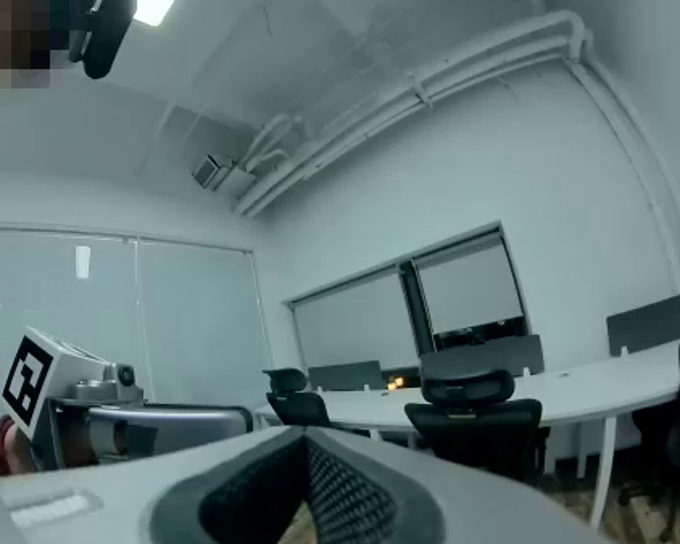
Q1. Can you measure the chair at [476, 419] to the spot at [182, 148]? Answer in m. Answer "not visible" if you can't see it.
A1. 3.24

